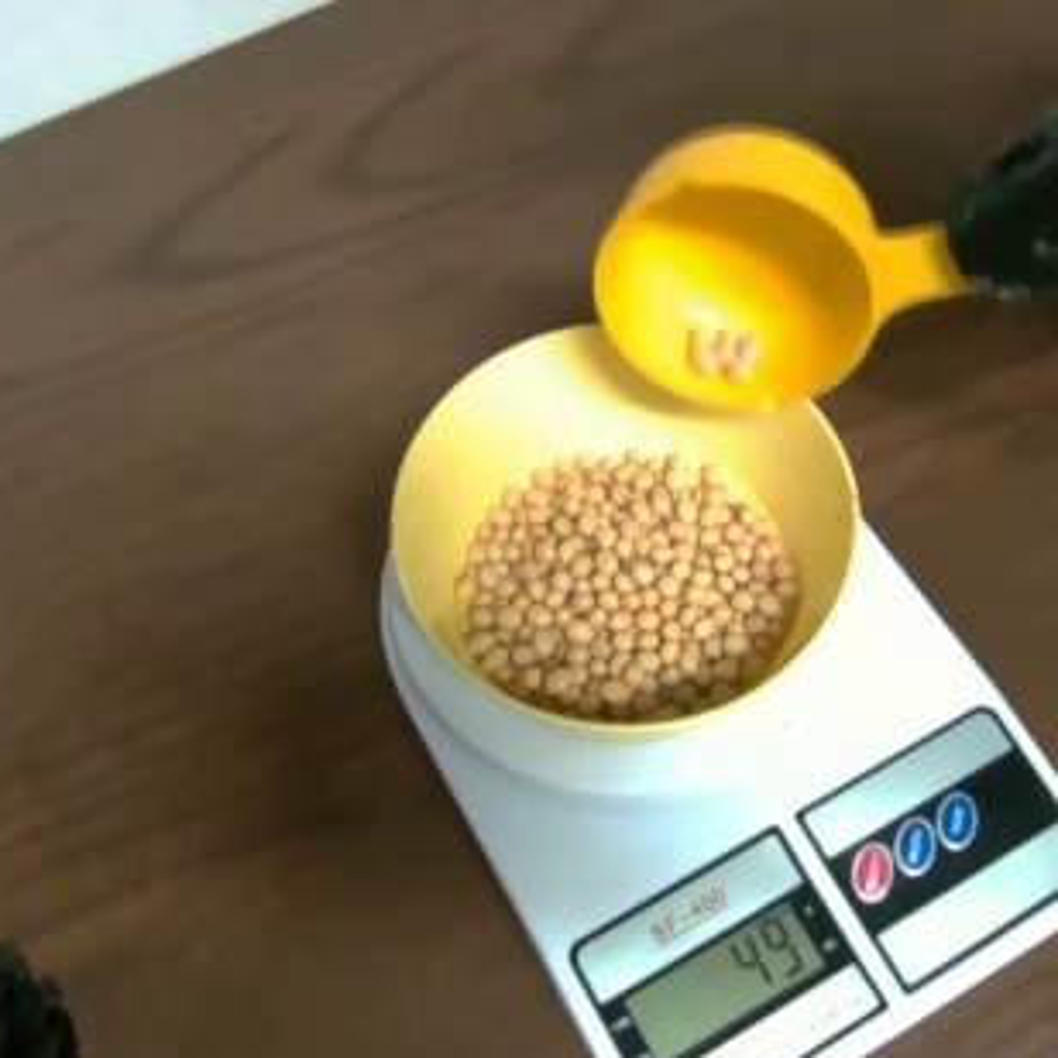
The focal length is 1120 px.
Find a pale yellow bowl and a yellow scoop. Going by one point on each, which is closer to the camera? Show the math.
Pale yellow bowl: at (551, 400), depth ≈ 32.1 cm
Yellow scoop: at (750, 273), depth ≈ 25.7 cm
Compare the depths: 25.7 < 32.1
Closer to the camera: yellow scoop
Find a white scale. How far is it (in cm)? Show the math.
Pixel: (788, 870)
Opposite edges: (505, 887), (938, 620)
Span in the image = sqrt((938 - 505)^2 + (887 - 620)^2) = 509 px
Real span ≈ 15.1 cm
Depth = focal length * real span / span in the image = 1120 * 15.1 / 509 = 33.2 cm
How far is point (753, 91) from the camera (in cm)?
47.7
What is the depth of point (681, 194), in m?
0.237
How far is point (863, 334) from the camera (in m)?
0.248
